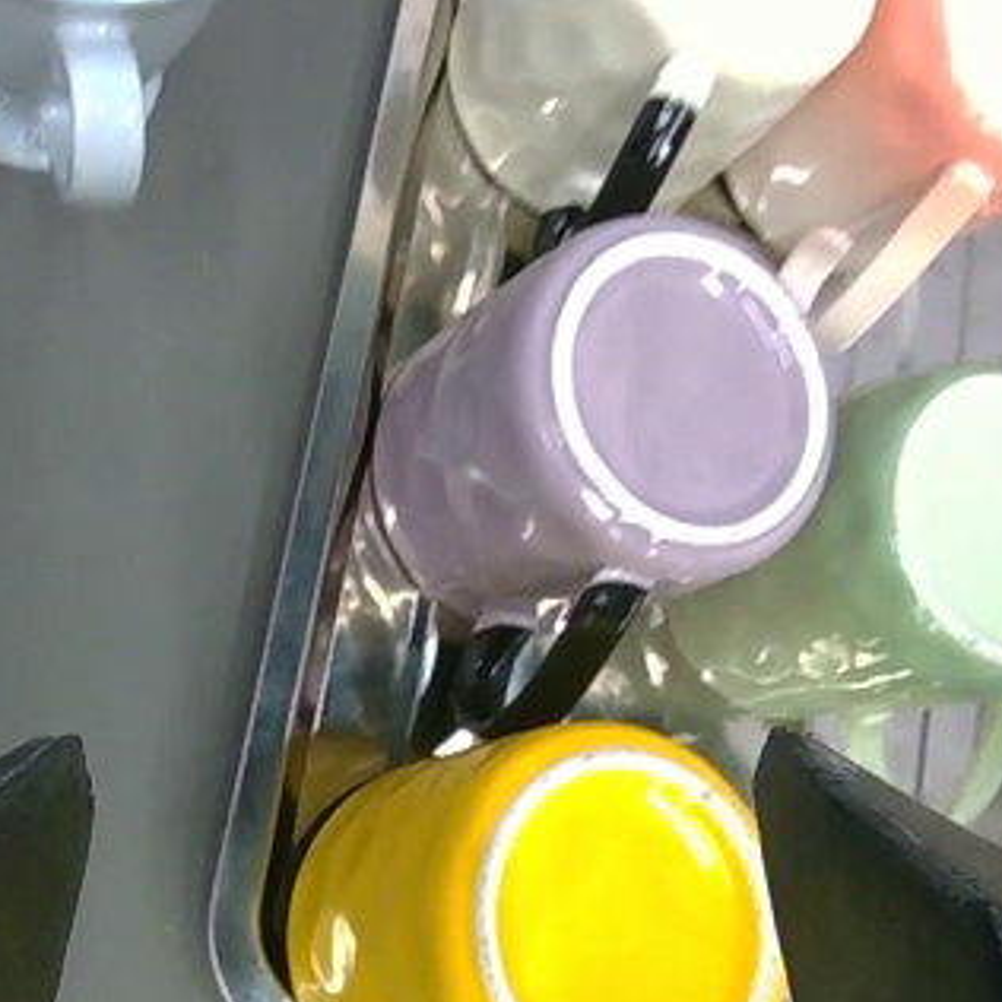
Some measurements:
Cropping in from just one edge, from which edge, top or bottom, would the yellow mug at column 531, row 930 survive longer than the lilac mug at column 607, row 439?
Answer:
Top.
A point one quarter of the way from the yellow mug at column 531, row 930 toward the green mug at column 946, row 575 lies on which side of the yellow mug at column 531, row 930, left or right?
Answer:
Right.
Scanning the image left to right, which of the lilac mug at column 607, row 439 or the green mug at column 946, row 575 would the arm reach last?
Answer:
The green mug.
